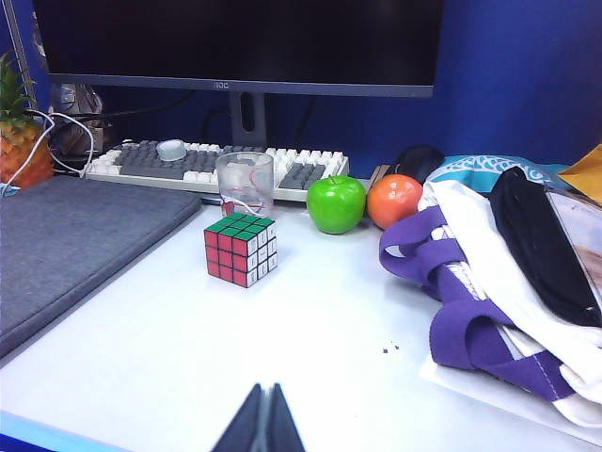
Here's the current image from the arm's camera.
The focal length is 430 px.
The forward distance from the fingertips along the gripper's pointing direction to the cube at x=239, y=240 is 29.8 centimetres.
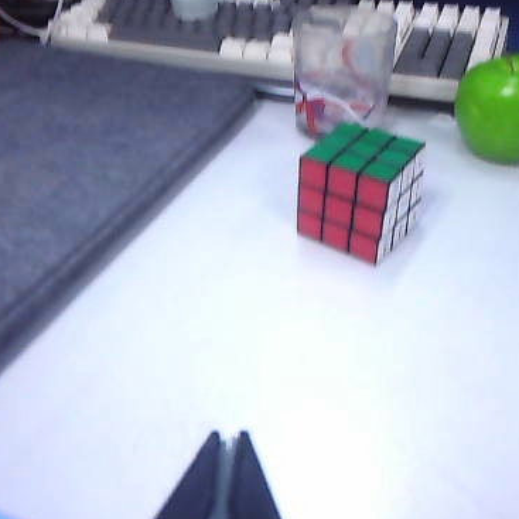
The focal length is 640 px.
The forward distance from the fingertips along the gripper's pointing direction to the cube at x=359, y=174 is 24.2 centimetres.
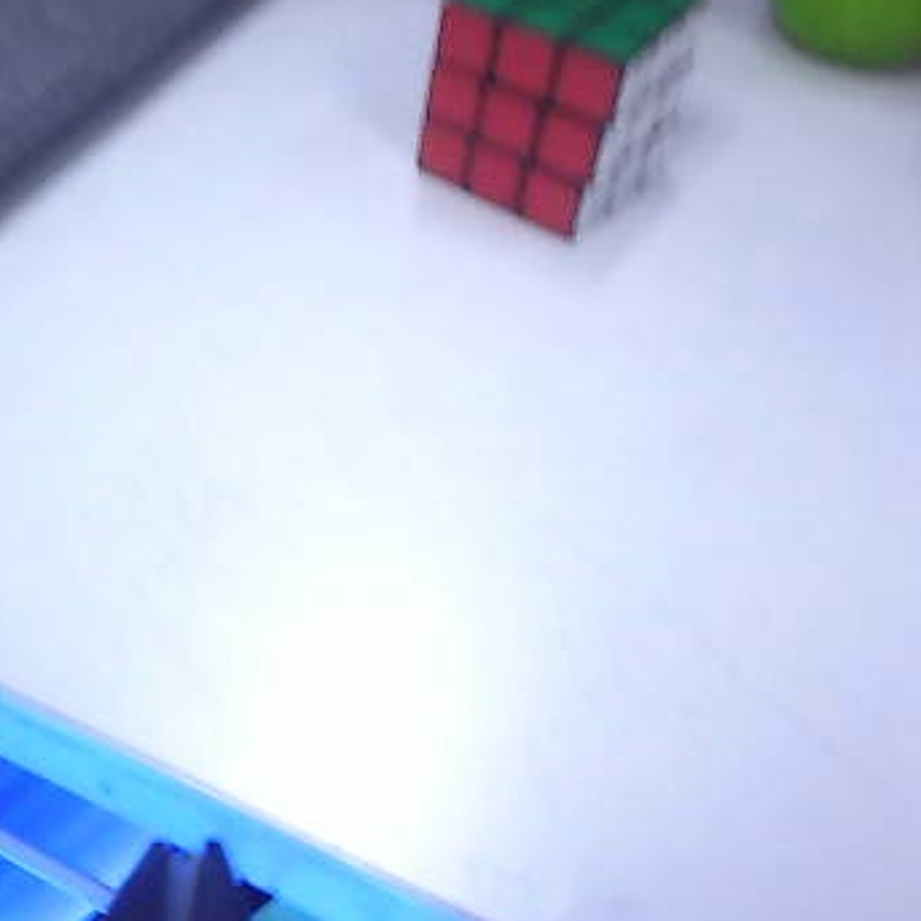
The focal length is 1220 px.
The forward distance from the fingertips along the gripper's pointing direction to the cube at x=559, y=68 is 26.0 centimetres.
